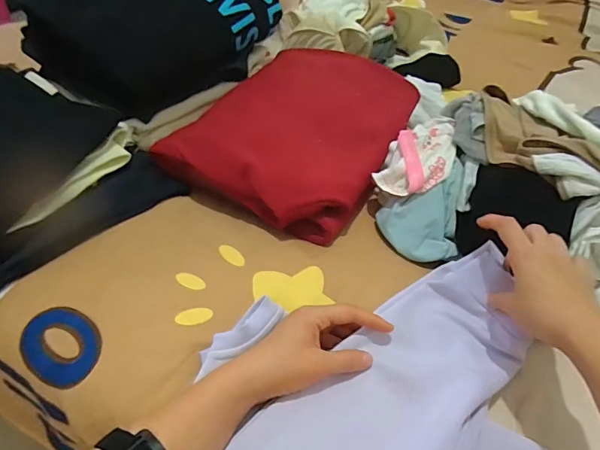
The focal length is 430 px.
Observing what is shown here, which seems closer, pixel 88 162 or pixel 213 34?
pixel 88 162

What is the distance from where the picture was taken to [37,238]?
45.6 centimetres

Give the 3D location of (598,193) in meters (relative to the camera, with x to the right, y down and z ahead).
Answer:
(0.302, -0.032, 0.430)

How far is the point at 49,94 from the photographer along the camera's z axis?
0.550 metres

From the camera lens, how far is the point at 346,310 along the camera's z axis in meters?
0.410

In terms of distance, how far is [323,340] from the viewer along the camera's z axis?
0.425m

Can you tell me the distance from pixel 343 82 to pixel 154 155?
28.9 cm

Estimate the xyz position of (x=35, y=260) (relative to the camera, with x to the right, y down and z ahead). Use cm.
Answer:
(-28.4, 3.8, 45.8)

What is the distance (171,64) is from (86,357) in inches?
21.09

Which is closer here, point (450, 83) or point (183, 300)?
point (183, 300)

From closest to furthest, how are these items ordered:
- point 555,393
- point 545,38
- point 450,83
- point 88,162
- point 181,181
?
point 555,393, point 88,162, point 181,181, point 450,83, point 545,38

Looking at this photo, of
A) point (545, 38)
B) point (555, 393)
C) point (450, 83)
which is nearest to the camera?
point (555, 393)

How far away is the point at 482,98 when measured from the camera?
1.744ft

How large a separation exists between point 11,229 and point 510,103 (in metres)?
0.586

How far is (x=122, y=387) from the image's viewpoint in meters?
0.394

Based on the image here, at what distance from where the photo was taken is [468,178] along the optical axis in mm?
524

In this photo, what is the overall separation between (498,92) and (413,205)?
18.5 centimetres

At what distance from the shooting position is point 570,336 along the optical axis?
31.7 centimetres

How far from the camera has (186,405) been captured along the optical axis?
34.0cm

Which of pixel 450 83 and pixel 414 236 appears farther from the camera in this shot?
pixel 450 83

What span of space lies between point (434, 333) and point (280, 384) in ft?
0.562

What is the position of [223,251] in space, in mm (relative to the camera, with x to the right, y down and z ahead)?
(-89, 31, 497)

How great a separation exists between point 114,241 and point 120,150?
118mm
